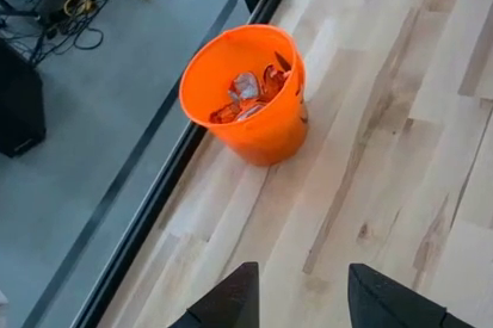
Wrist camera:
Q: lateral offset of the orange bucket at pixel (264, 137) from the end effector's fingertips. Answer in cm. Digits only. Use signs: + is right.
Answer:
-1.7
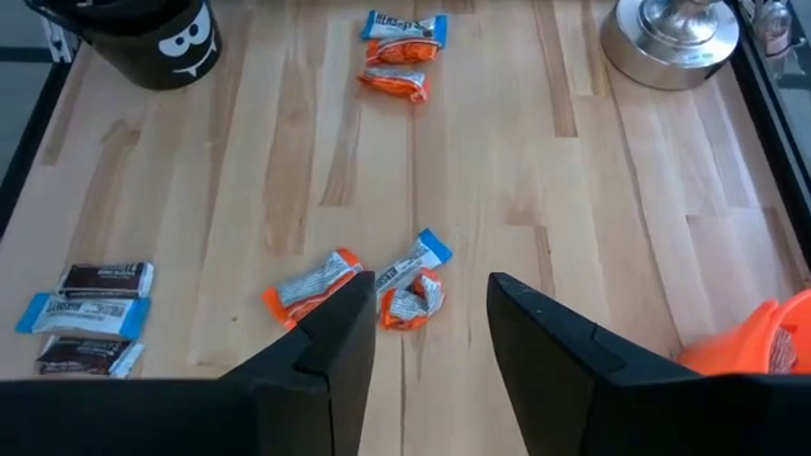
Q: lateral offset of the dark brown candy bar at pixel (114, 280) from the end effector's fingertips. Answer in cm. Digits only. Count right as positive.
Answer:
-25.3
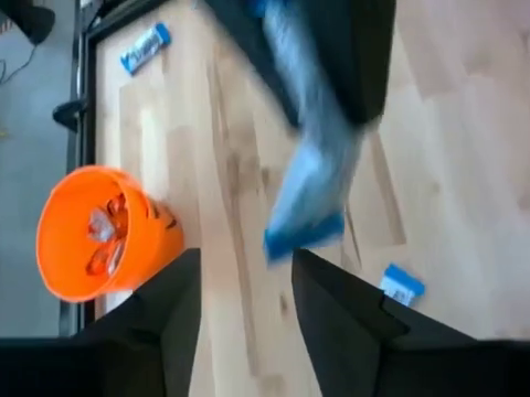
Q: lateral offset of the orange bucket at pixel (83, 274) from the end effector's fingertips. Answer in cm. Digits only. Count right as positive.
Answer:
-16.8
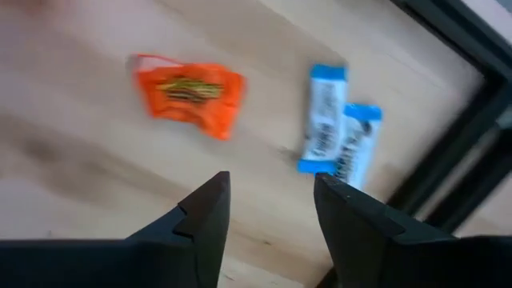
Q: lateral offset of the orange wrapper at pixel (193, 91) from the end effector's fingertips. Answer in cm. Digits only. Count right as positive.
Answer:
-5.6
